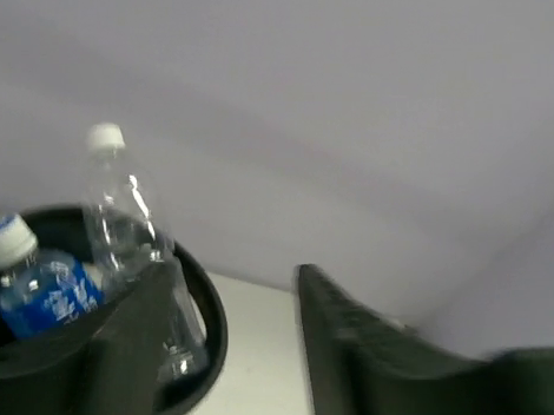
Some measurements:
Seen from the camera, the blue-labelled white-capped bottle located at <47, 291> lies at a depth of 296 mm.
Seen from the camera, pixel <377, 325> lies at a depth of 93 mm.
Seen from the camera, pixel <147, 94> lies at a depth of 583 mm.
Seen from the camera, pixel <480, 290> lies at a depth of 915 mm.
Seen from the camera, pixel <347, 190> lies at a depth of 750 mm.
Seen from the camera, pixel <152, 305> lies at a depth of 119 mm.
